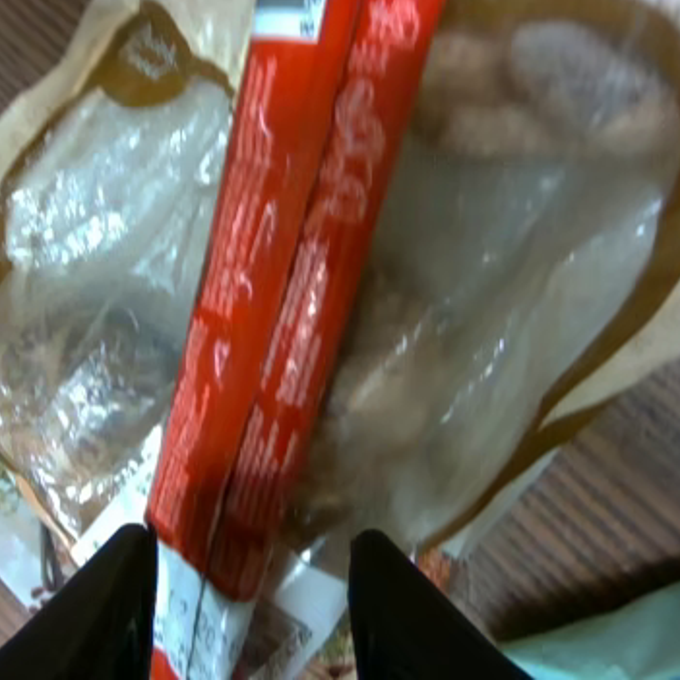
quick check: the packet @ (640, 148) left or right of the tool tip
right

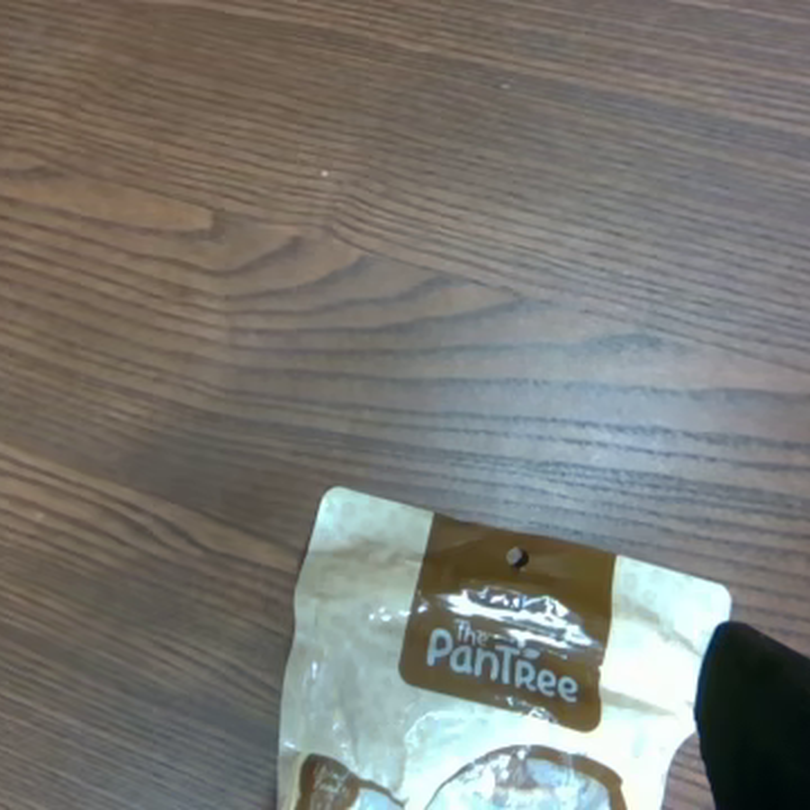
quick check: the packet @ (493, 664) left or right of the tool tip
right

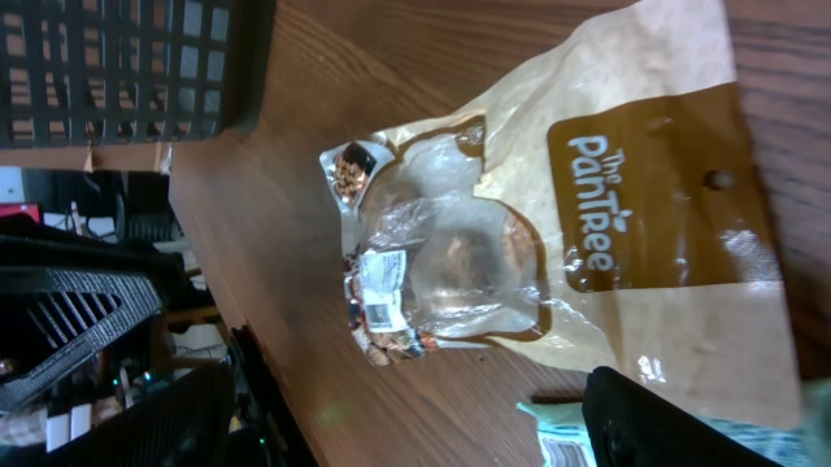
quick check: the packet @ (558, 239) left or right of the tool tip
right

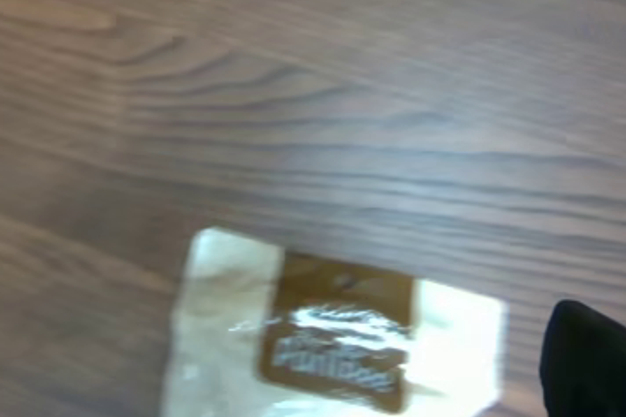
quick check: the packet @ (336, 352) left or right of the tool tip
right

